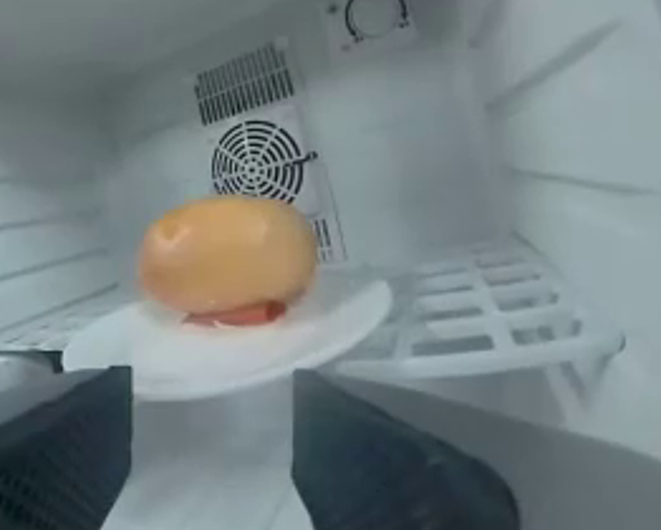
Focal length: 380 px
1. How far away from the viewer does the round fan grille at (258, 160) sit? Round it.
around 29cm
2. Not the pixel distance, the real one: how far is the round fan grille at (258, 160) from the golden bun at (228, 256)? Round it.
around 17cm
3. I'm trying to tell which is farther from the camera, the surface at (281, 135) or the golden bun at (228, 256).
the surface at (281, 135)
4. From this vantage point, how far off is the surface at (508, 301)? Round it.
around 17cm
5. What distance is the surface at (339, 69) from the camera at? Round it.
around 27cm
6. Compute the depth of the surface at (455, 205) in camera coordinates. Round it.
around 28cm
